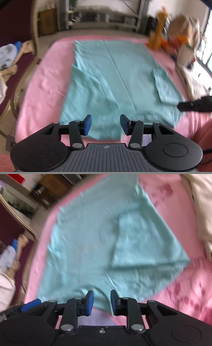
Operator: How far from the camera would you say the surface at (126,221) is?
(A) 24.9 cm
(B) 12.1 cm
Robot: (A)
Operator: Which is closer to where the photo was taken from, the surface at (91,256) or the surface at (106,175)?
(A) the surface at (106,175)
(B) the surface at (91,256)
Robot: (B)
Operator: Verify: the surface at (138,200) has smaller depth from the camera than the surface at (68,252).
(A) Yes
(B) No
Robot: (A)
Operator: I want to know how far the surface at (2,230) is from the camera.
(A) 87.7 cm
(B) 55.3 cm
Robot: (B)
Operator: Taking depth into account, what's the distance between the surface at (100,311) and the surface at (91,256)?
(A) 44.1 cm
(B) 23.3 cm
(C) 6.5 cm
(D) 12.3 cm
Robot: (D)
Operator: Need depth of the surface at (100,311) from the camera.
(A) 34.9 cm
(B) 19.5 cm
Robot: (B)
Operator: The surface at (138,200) and the surface at (2,230): distance?
(A) 80.5 cm
(B) 131.6 cm
Robot: (A)
